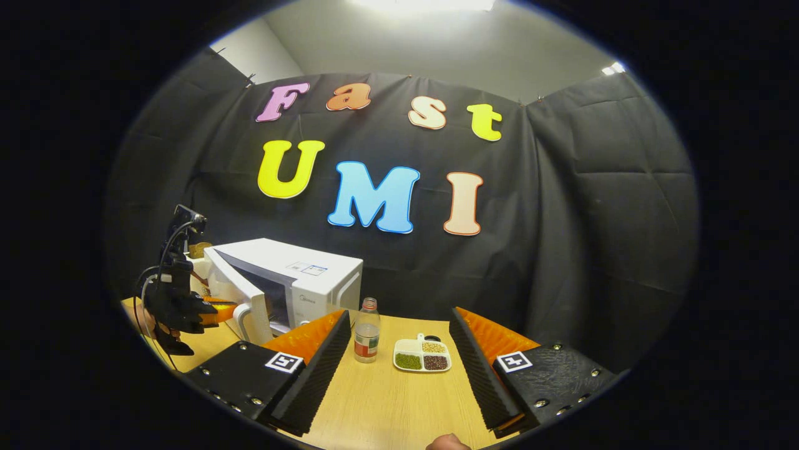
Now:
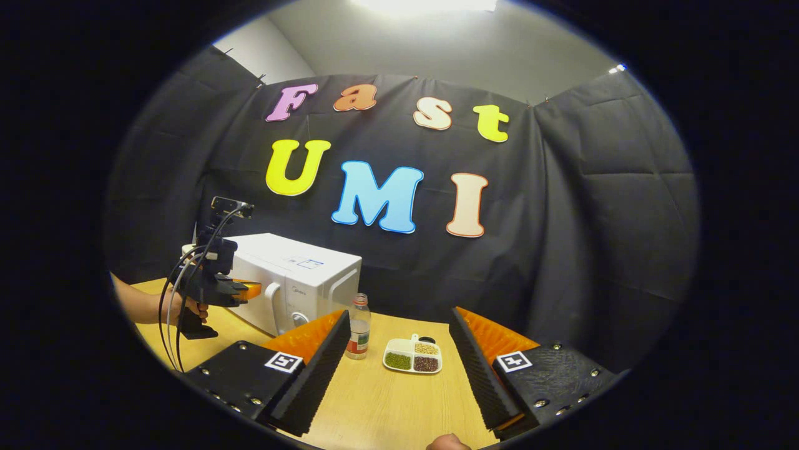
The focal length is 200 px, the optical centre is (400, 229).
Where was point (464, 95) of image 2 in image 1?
[458, 94]
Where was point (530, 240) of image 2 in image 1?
[525, 237]
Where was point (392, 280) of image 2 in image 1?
[392, 280]
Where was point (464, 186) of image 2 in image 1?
[460, 185]
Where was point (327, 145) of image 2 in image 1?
[321, 145]
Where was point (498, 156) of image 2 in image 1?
[492, 155]
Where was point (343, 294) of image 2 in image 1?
[349, 299]
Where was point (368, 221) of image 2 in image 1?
[365, 222]
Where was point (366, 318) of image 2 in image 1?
[374, 322]
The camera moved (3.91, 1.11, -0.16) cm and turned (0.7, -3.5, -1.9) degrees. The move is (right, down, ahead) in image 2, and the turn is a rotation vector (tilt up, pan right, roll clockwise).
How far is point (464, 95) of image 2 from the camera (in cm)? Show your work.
Same point in image 1: (458, 94)
Lens distortion: too large to triangulate
Depth by eye ≈ 75.7 cm
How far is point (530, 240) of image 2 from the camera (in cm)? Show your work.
Same point in image 1: (525, 237)
Lens distortion: too large to triangulate
Depth by eye ≈ 65.8 cm
